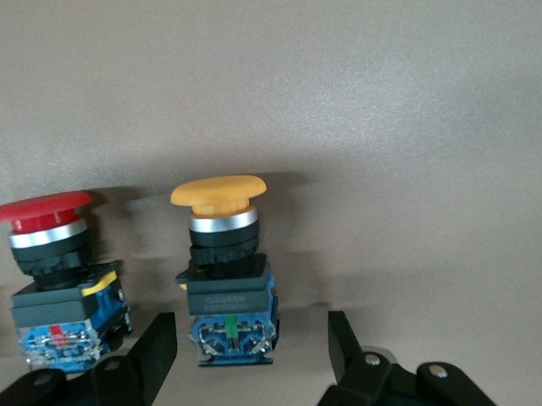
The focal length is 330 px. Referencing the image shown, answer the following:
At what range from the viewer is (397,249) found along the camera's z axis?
0.507 feet

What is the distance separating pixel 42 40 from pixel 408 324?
21.8 cm

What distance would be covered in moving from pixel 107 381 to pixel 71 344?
55mm

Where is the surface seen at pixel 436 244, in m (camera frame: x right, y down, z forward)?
(0.077, 0.019, 0.153)

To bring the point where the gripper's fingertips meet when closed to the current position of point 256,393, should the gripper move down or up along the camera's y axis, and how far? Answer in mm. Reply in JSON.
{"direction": "down", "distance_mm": 40}

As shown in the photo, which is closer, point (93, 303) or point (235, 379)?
point (93, 303)

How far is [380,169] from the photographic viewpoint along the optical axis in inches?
5.87

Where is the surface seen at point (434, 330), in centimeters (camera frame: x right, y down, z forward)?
(7.9, 6.2, 16.0)

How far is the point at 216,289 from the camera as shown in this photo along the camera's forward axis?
0.135 metres

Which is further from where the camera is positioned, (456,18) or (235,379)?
(235,379)

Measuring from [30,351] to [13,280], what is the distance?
1.81 inches

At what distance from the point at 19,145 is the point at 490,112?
21.9 cm

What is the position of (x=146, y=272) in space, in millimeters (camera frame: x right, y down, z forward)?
(-64, 34, 164)

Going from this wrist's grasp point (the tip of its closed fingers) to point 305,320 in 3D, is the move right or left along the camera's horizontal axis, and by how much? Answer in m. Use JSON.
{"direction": "right", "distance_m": 0.027}

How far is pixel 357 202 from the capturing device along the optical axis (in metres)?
0.152

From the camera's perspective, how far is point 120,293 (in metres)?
0.164

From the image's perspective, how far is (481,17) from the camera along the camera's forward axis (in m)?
0.136

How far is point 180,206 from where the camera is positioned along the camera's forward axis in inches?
6.21

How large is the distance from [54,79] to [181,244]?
0.097 meters

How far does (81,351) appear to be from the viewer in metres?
0.143

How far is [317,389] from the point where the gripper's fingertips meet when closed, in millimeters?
50

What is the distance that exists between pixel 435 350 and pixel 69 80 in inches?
8.60

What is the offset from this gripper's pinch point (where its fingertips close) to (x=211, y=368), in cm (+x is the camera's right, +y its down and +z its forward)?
(-2.1, 2.6, 0.7)

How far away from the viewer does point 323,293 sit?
161 millimetres
